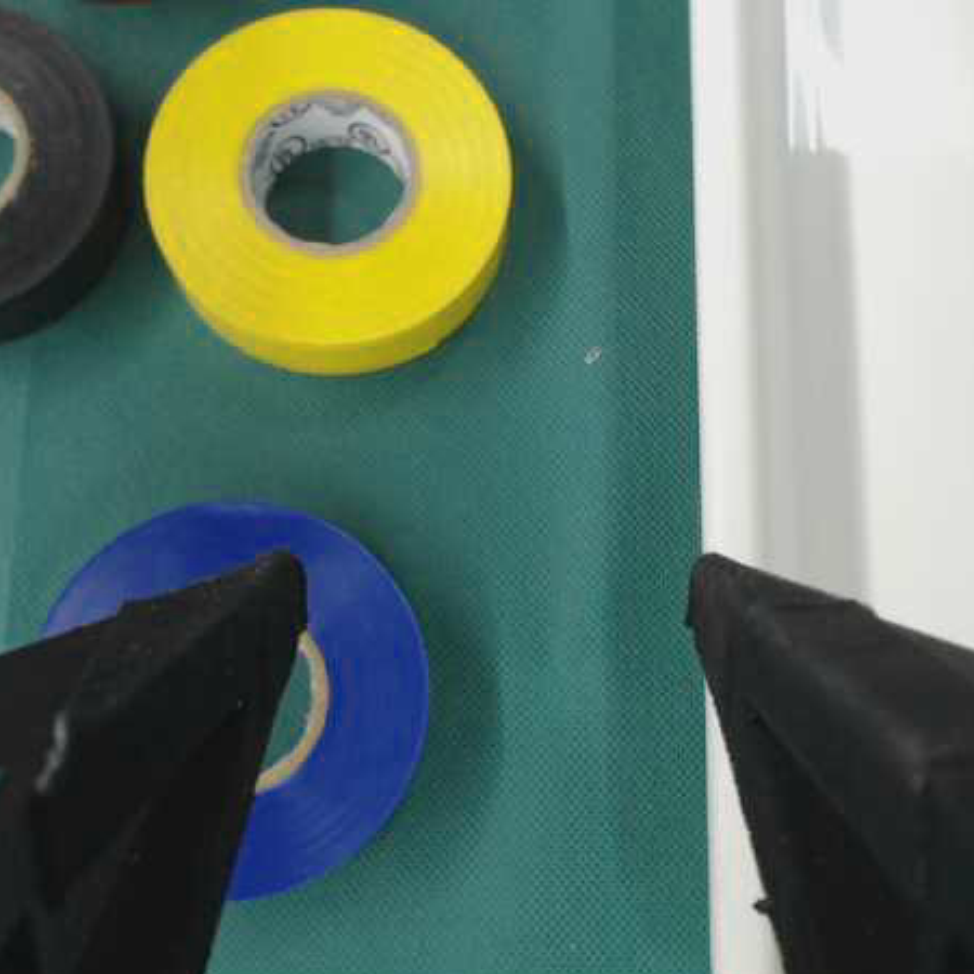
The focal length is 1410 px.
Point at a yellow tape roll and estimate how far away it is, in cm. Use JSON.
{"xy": [304, 81], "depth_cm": 28.7}
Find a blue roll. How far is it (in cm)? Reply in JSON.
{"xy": [308, 823], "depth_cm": 25.8}
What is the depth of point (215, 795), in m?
0.129
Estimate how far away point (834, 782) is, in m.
0.108
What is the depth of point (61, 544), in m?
0.284
